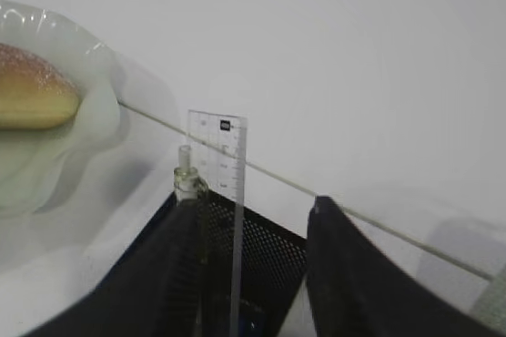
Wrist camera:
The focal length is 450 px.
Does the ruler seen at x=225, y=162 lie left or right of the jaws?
Left, that's it.
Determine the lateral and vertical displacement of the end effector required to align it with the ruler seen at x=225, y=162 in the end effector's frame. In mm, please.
You'd move 11 millimetres to the left and 29 millimetres down.
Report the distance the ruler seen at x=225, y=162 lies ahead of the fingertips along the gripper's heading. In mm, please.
Something like 76 millimetres.
